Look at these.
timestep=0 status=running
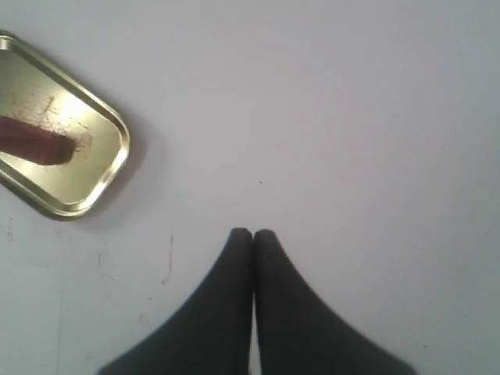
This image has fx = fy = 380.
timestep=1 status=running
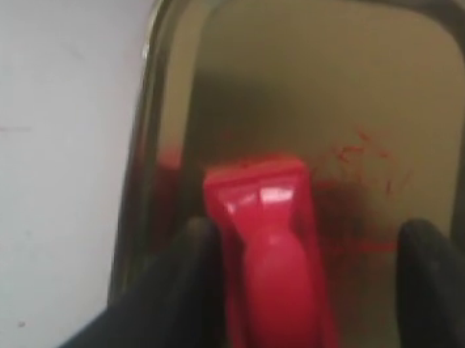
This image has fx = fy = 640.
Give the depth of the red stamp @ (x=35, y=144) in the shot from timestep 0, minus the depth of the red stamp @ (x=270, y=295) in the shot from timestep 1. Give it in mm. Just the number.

158

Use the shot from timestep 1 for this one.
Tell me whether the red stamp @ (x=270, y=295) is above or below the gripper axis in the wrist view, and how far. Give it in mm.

up by 12

